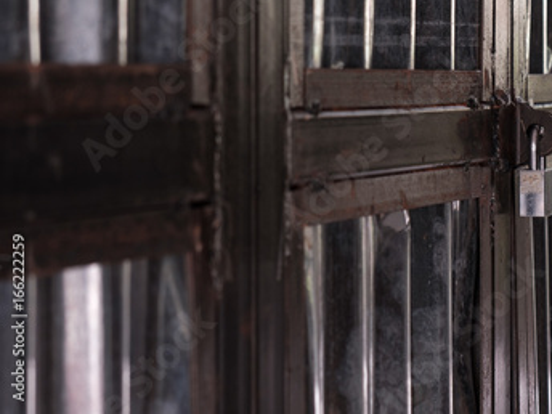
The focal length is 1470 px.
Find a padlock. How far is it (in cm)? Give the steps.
Location: (536, 185)
Edge pixels: (533, 129), (538, 215)
Size in pixels = √((538 - 533)² + (215 - 129)²) = 86 px
Actual size ≈ 6.8 cm
Depth = focal length × actual size / size in pixels = 1470 × 6.8 / 86 = 116.2 cm
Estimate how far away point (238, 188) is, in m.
0.894
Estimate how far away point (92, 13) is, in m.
0.841
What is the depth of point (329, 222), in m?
0.970
